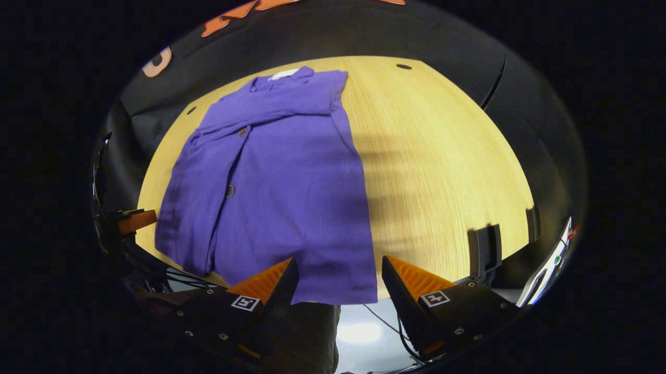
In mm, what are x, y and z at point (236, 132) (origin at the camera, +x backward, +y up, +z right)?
(-259, 128, -186)

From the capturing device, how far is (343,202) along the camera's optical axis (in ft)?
0.65

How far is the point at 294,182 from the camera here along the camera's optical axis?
8.39 inches

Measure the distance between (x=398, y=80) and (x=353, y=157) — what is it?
33.0 centimetres

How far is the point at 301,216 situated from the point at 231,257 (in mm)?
119

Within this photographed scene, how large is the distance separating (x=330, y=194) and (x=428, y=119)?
0.25 m

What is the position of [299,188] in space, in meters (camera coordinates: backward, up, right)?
(-0.210, 0.005, -0.044)

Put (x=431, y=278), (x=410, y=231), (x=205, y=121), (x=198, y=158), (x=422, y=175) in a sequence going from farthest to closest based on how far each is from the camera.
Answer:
(x=205, y=121), (x=198, y=158), (x=422, y=175), (x=410, y=231), (x=431, y=278)

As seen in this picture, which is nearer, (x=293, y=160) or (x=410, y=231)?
(x=410, y=231)

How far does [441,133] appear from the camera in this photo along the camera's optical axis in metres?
0.23

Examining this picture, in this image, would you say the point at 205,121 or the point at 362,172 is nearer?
the point at 362,172

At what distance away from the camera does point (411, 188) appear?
0.20 meters

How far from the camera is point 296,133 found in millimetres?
248

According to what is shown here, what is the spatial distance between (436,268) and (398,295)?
0.356 feet

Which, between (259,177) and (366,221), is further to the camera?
(259,177)

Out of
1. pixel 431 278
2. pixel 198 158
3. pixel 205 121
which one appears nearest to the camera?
pixel 431 278

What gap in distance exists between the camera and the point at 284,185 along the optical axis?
0.21 m

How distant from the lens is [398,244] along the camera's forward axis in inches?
6.90

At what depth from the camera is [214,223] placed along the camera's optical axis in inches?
7.39

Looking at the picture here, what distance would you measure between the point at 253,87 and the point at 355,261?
0.55 metres

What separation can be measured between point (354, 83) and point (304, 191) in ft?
1.06

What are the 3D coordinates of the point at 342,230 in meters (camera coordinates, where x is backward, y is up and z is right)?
(-0.185, -0.049, 0.009)

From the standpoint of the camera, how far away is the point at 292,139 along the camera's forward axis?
0.798 feet
